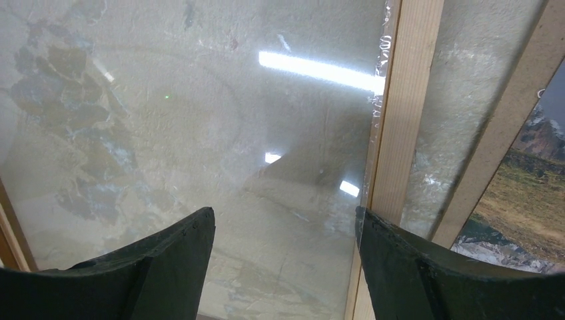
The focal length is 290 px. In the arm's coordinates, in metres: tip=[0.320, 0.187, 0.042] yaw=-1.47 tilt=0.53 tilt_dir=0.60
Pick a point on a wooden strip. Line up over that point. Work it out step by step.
Wooden strip: pixel (542, 56)
Where the gripper would land: (297, 192)
Error right in the picture ≈ 0.104 m
Error up in the picture ≈ 0.077 m
Picture right, in the arm's axes = (cos(yaw), sin(yaw)) = (cos(-1.47), sin(-1.47)) = (0.101, -0.995)
Picture up, in the arm's axes = (-sin(yaw), cos(yaw)) = (0.995, 0.101)
Move = error right × picture right + error up × picture up = 0.104 × (0.101, -0.995) + 0.077 × (0.995, 0.101) = (0.087, -0.096) m
Goal = tip + move = (0.320, 0.187) + (0.087, -0.096) = (0.407, 0.091) m
Distance to move = √(0.087² + (-0.096)²) = 0.130 m
Lined up already (within 0.02 m)? 0.130 ≥ 0.02, so no
